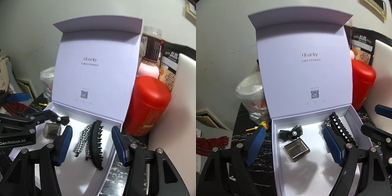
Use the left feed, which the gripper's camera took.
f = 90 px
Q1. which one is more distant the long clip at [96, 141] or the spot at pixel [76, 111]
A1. spot at pixel [76, 111]

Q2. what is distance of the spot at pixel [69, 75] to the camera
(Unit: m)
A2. 0.237

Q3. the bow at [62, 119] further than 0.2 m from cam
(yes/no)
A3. Yes.

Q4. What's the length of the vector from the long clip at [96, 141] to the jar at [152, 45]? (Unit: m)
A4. 0.288

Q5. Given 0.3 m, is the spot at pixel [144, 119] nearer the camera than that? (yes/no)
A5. Yes.

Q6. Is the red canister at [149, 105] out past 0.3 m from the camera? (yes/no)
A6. No.

